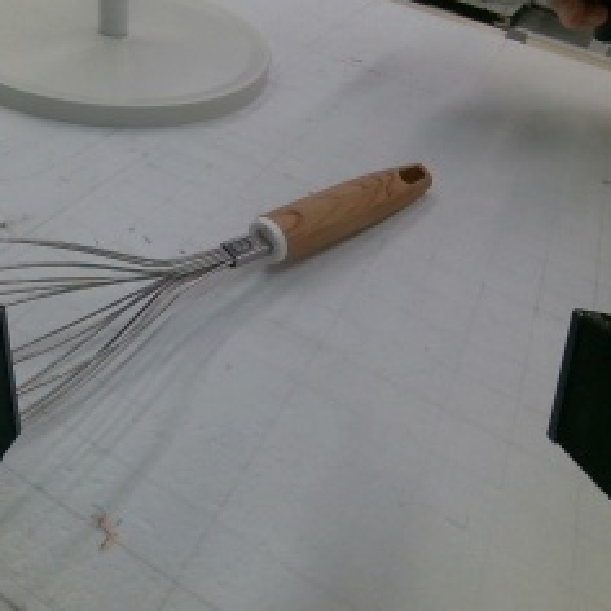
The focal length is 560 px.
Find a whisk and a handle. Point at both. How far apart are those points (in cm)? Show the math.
Whisk: at (130, 286), depth ~ 21.8 cm
Handle: at (324, 216), depth ~ 23.6 cm
Offset in the image plane ~ 8.4 cm
Depth offset = 23.6 - 21.8 = 1.8 cm
Straight-line distance = sqrt(offset in the image plane**2 + depth offset**2) = sqrt(8.4**2 + 1.8**2) = 8.6 cm
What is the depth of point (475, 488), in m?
0.176
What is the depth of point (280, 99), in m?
0.359
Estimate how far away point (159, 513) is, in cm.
15.5
